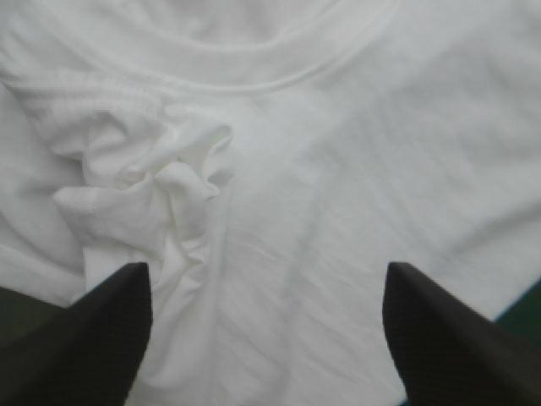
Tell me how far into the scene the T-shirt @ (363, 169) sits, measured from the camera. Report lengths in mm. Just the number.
222
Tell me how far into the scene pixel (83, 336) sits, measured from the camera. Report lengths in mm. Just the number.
80
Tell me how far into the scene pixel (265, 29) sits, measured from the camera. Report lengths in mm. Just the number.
195
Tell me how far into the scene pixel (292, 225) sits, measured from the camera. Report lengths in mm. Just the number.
218
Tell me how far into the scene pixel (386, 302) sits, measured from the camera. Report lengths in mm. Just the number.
117
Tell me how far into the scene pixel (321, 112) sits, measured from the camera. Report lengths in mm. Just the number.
210
